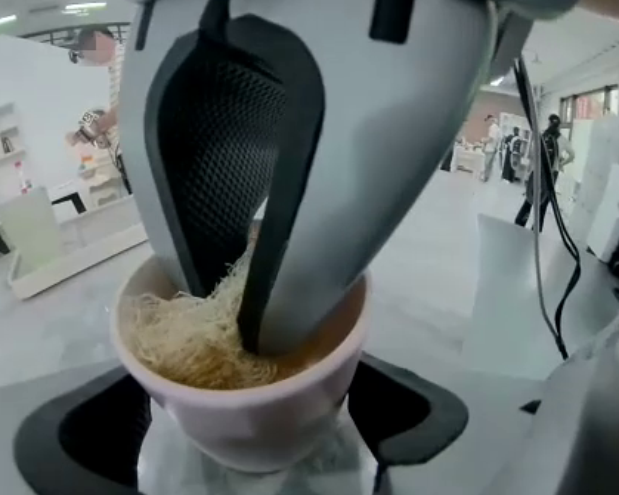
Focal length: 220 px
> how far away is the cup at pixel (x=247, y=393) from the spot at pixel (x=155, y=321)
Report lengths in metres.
About 0.038 m apart.
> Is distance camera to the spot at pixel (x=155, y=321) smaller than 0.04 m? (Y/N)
N
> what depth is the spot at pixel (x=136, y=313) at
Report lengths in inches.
2.1 in or so.
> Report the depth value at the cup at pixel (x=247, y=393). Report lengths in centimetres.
It's about 4.0 cm away.
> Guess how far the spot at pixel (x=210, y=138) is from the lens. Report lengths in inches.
Looks like 3.0 in.
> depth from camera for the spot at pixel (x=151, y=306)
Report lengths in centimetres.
Around 5.9 cm.
